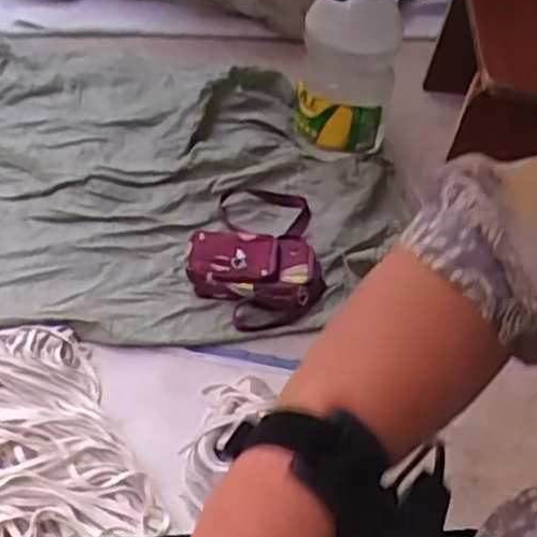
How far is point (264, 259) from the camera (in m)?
1.10
